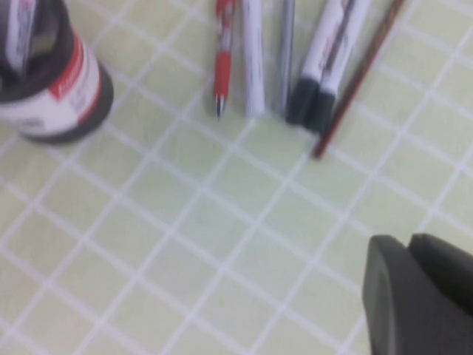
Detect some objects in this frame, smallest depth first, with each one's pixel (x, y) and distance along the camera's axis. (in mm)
1. white pen: [306, 91], 334 mm
2. white pen: [331, 80], 340 mm
3. red pen: [219, 84], 342 mm
4. brown pencil: [380, 35], 357 mm
5. silver pen: [288, 13], 362 mm
6. white pen: [252, 11], 368 mm

